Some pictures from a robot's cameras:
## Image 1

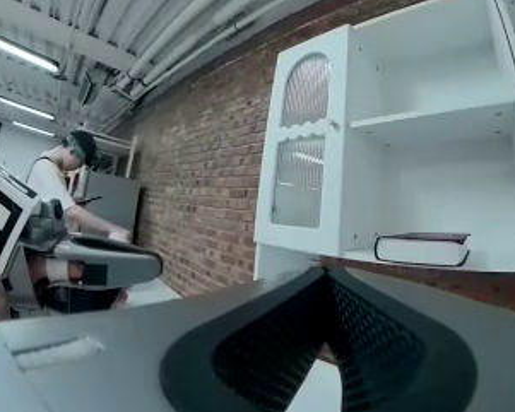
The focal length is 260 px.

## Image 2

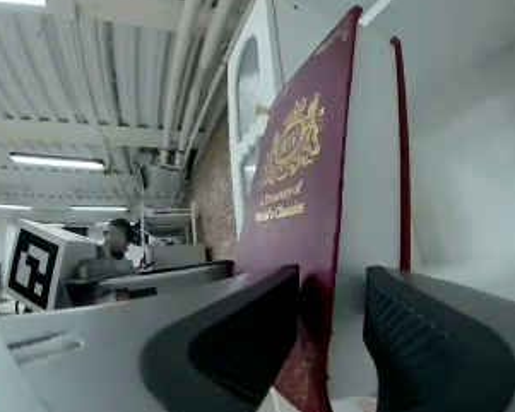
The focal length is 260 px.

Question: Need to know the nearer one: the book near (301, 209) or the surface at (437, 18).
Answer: The book near (301, 209)

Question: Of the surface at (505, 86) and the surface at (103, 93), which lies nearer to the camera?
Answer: The surface at (505, 86)

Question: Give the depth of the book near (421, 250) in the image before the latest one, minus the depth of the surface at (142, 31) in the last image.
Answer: -1.28 metres

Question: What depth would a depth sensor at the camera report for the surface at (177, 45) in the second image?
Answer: Around 1.37 metres

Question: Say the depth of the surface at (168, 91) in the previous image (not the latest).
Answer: Around 2.67 metres

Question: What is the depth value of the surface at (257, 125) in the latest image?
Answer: Around 0.48 metres

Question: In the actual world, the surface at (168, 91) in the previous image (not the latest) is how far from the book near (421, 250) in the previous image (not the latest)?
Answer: Around 2.91 metres

